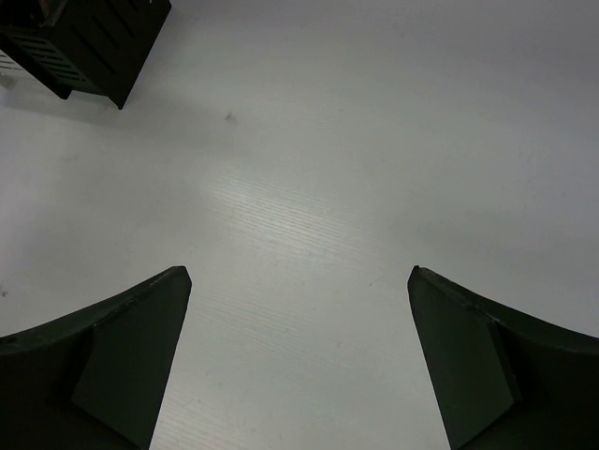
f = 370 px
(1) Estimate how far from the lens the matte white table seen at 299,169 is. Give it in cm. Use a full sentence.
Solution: The scene depth at the matte white table seen at 299,169 is 43.1 centimeters.
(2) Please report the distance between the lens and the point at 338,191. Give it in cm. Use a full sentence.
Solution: From the viewpoint of this photo, the point at 338,191 is 41.4 centimeters away.
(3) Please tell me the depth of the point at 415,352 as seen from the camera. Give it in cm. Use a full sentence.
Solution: As far as I can tell, the point at 415,352 is 34.8 centimeters from the camera.
